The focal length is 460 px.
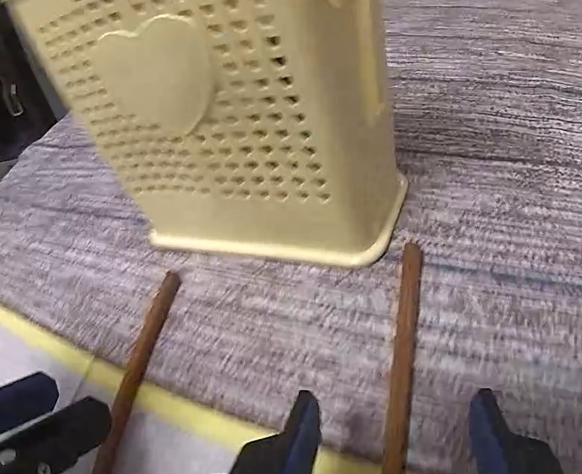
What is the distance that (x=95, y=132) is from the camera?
0.20 m

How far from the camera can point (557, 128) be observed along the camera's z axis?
0.730 ft

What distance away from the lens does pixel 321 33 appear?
0.12m

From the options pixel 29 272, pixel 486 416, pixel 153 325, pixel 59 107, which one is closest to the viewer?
pixel 486 416

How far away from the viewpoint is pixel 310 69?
0.13 meters

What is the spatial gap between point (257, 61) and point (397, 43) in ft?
0.84

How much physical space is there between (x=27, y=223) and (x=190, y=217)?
0.655ft

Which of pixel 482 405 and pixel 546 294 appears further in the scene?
pixel 546 294

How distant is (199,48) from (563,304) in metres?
0.16

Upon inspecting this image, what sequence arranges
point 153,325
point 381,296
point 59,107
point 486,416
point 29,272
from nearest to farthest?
point 486,416, point 381,296, point 153,325, point 29,272, point 59,107

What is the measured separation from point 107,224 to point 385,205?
0.18 meters

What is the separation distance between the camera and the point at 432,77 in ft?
0.96

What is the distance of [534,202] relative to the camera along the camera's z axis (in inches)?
7.46

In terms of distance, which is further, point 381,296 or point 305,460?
point 381,296

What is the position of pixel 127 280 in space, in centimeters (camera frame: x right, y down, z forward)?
(-9.0, 2.1, 23.7)

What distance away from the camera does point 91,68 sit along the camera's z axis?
0.16 m

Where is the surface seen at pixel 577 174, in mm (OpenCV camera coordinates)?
(138, -34, 191)

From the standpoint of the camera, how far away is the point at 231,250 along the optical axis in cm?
22.1

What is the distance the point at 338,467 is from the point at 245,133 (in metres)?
0.12

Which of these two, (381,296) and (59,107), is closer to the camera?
(381,296)

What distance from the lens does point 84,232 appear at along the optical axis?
28.6cm

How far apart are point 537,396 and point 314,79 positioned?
0.13 meters

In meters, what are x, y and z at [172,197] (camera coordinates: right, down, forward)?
(-0.057, -0.019, 0.214)
